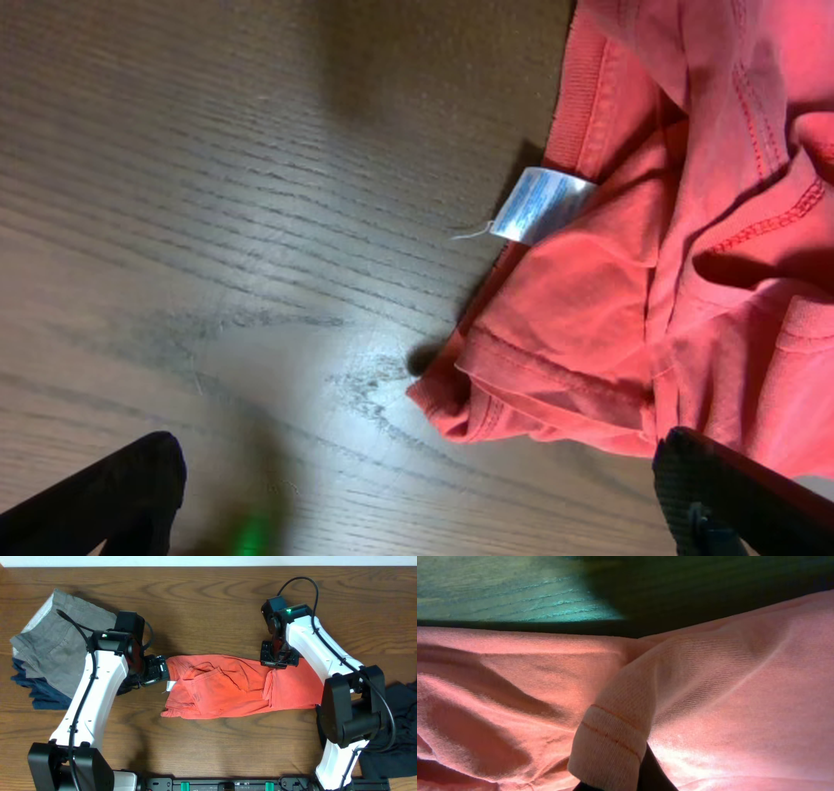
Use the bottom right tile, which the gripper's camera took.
Q1. From this vantage point, how far off is the stitched hem at [612, 742]?
A1. 76 mm.

Q2. What is the distance between the camera and point [664, 611]?
A2. That's 124 mm.

Q3. From where this photo was taken, how far away is point [606, 666]?
A3. It's 127 mm away.

Q4. What distance separates point [478, 591] from the camera?
A4. 114 mm from the camera.

Q5. Estimate the true distance between point [606, 666] and point [533, 750].
A5. About 85 mm.

Q6. Which is nearer to the camera, would you say: point [484, 651] or point [533, 750]?
A6. Should be point [484, 651].

Q7. depth of point [785, 732]
A7. 141 mm.

Q8. If I'm looking through this camera, how far away is point [715, 585]?
A8. About 118 mm from the camera.

